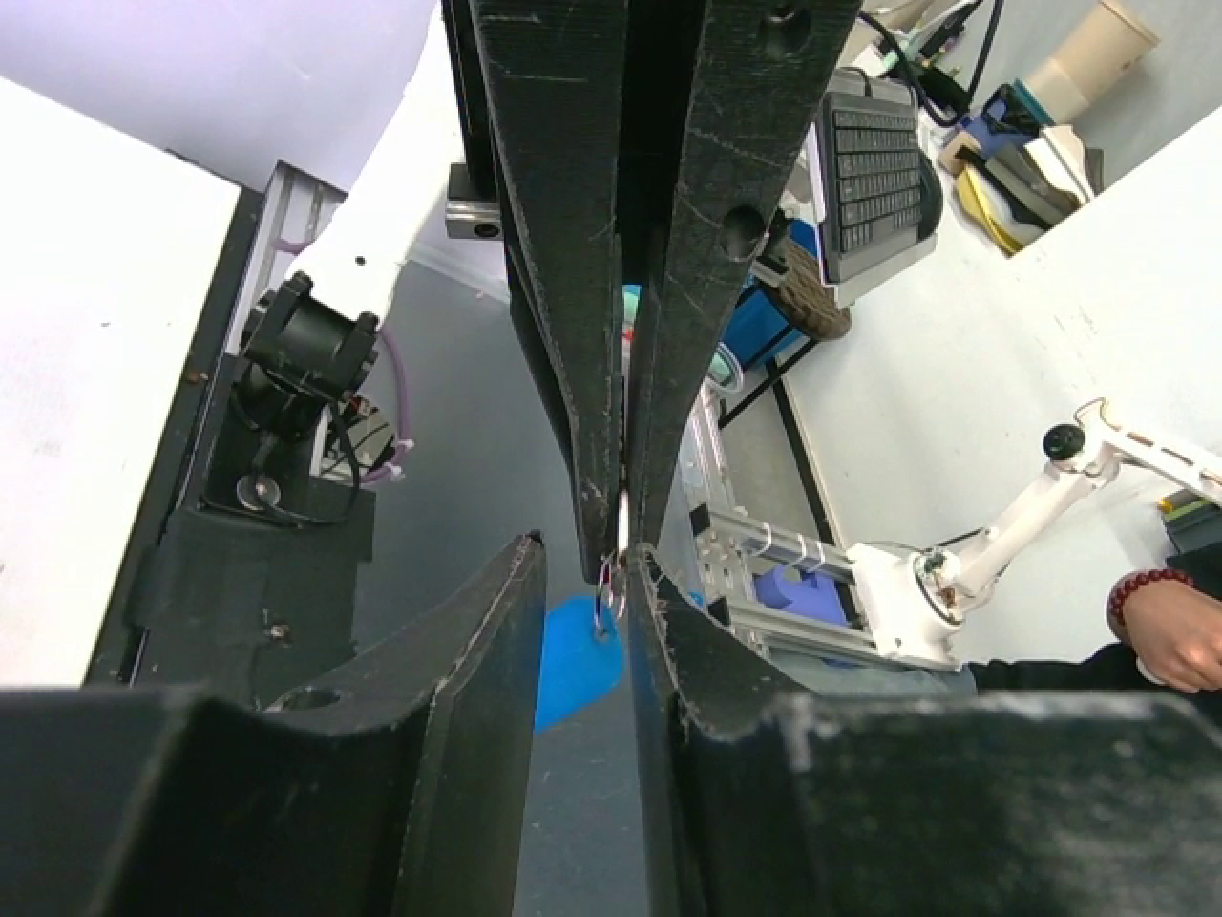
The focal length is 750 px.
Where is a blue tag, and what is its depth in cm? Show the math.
Location: (583, 663)
Edge pixels: (577, 709), (588, 599)
Size in pixels = sqrt((588 - 577)^2 + (709 - 599)^2) = 111 px
Physical size ≈ 2.4 cm
Distance = focal length * physical size / size in pixels = 750 * 2.4 / 111 = 16.2 cm
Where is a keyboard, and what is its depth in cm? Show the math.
Location: (871, 153)
Edge pixels: (867, 96), (873, 264)
Size in pixels = sqrt((873 - 867)^2 + (264 - 96)^2) = 168 px
Physical size ≈ 14.4 cm
Distance = focal length * physical size / size in pixels = 750 * 14.4 / 168 = 64.3 cm
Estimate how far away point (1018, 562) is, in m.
2.125
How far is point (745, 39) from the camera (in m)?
0.108
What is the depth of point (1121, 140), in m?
2.401
